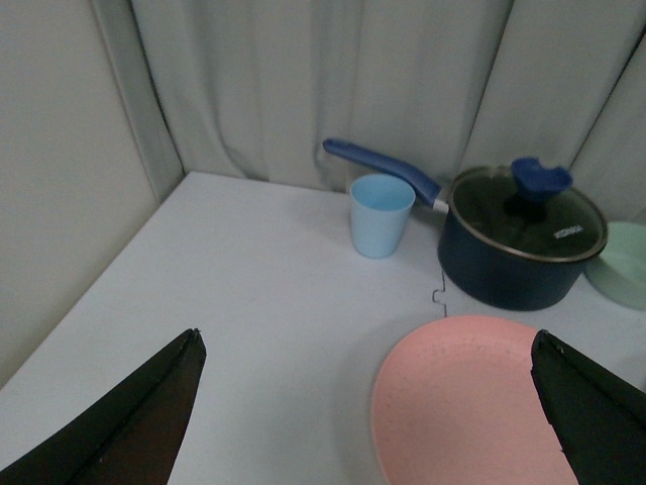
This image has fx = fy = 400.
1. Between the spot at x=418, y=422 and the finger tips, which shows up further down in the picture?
The spot at x=418, y=422.
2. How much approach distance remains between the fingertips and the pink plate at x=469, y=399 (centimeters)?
Approximately 17.3 centimeters.
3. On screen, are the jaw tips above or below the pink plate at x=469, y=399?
Above.
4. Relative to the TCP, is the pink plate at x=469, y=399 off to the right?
Yes.
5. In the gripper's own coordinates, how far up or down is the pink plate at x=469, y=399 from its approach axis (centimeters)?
Down 23.7 centimeters.
